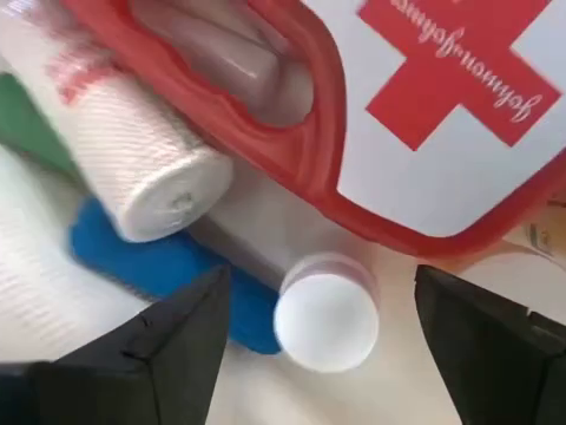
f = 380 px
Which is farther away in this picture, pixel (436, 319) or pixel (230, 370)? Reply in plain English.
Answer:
That would be pixel (230, 370).
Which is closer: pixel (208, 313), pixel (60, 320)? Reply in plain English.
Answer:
That's pixel (208, 313).
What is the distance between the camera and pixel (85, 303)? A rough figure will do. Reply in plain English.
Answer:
The depth is 0.16 m.
